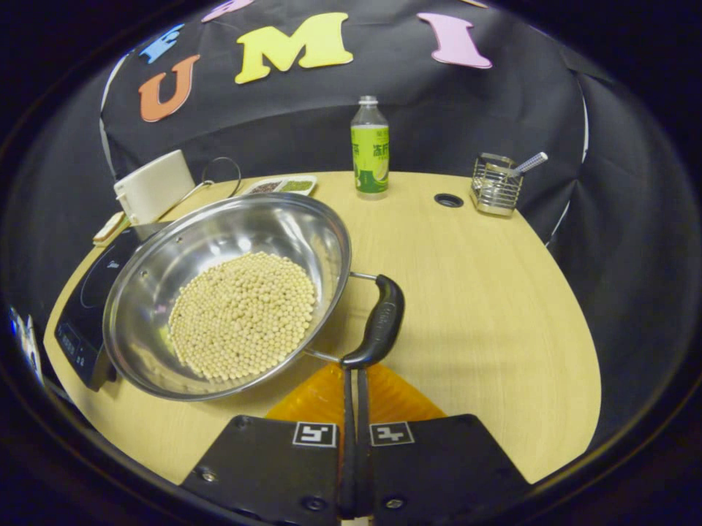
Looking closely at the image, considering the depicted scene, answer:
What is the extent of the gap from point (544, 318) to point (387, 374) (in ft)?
0.668

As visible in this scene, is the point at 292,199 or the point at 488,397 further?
the point at 292,199

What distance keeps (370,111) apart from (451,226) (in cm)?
24.8

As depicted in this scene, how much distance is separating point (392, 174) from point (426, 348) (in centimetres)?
46.3

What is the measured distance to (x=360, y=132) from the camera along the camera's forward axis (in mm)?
322

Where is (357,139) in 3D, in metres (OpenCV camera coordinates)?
(0.010, -0.229, 0.335)

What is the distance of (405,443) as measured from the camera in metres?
0.054

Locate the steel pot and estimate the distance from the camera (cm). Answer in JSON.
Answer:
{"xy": [210, 241], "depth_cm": 28.7}

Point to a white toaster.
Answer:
(153, 186)

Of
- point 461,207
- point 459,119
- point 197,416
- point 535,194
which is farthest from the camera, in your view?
point 535,194

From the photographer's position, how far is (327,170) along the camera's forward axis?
25.53 inches

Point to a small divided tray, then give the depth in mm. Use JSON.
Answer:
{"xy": [279, 186], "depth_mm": 469}

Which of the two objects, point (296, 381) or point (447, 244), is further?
point (447, 244)

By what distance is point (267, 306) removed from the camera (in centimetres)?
22.6

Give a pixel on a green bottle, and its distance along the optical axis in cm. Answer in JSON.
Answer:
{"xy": [369, 157], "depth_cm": 35.0}

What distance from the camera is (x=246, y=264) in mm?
276

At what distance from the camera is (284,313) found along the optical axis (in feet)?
0.717

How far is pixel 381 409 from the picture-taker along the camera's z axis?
0.085 metres

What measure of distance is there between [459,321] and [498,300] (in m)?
0.059

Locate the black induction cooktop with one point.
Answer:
(82,307)

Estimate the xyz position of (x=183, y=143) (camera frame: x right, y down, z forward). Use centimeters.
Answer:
(-58.9, -48.5, 55.9)

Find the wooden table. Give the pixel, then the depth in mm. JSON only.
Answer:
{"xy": [488, 307], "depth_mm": 211}

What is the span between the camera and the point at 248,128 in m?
0.559
